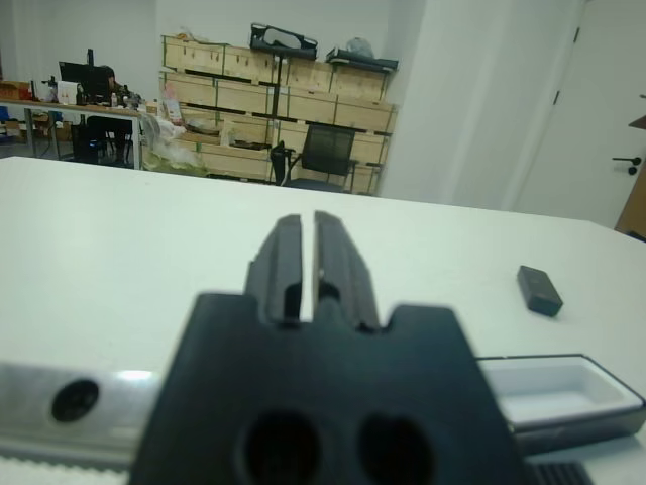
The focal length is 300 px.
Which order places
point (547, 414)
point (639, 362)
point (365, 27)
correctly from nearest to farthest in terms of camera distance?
point (547, 414), point (639, 362), point (365, 27)

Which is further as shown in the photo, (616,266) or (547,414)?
(616,266)

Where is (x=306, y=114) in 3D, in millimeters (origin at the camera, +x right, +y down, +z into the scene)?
(9, -1120, 2579)

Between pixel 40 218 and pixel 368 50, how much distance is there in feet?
10.048

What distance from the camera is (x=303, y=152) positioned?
240.5 centimetres

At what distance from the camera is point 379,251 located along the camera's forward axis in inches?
15.36

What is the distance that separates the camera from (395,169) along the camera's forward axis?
2571mm

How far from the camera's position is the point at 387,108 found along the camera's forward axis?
8.413ft

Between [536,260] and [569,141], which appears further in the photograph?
[569,141]

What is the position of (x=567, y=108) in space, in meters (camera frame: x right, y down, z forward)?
(2.011, -1.038, 2.237)

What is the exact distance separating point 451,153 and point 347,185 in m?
0.903

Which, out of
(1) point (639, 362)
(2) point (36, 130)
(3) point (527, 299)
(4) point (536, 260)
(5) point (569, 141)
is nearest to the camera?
(1) point (639, 362)

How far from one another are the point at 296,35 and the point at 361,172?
1.216 meters

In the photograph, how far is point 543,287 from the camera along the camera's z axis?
1.028 ft

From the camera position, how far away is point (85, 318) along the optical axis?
205 mm

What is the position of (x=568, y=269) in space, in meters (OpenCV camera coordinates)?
(0.374, 0.036, 0.418)

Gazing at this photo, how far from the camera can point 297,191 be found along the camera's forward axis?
655 millimetres

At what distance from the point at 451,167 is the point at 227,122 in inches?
78.00

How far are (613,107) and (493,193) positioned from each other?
37.04 inches

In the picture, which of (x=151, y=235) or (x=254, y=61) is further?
(x=254, y=61)

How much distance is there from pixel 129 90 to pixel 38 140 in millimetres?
1196

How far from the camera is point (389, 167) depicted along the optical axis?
256.8cm

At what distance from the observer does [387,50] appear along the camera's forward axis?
269.0 centimetres
